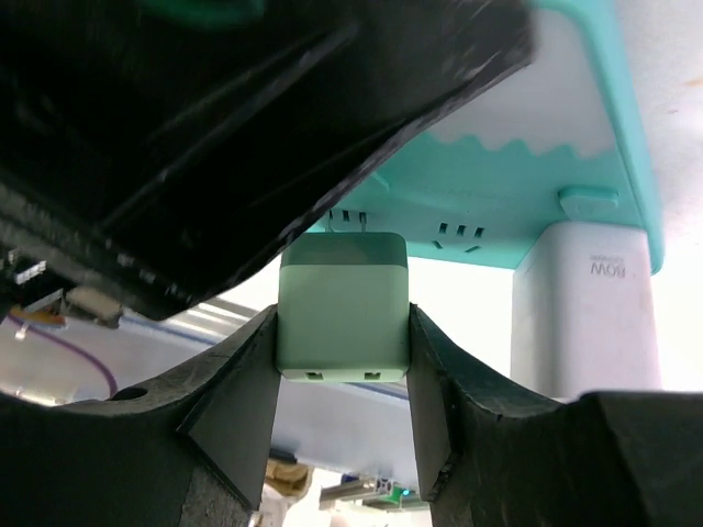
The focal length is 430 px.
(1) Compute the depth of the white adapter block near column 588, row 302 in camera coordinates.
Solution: approximately 137 mm
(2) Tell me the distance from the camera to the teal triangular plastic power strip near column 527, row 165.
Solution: approximately 130 mm
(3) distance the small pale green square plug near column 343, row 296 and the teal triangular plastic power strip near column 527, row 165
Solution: approximately 69 mm
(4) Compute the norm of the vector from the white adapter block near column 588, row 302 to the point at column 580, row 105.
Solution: approximately 61 mm
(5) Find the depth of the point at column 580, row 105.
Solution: approximately 114 mm
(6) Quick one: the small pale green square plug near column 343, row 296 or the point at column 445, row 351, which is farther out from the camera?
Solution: the small pale green square plug near column 343, row 296
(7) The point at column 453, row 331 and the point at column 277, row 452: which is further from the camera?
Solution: the point at column 277, row 452
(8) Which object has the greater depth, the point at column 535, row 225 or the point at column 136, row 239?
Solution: the point at column 535, row 225
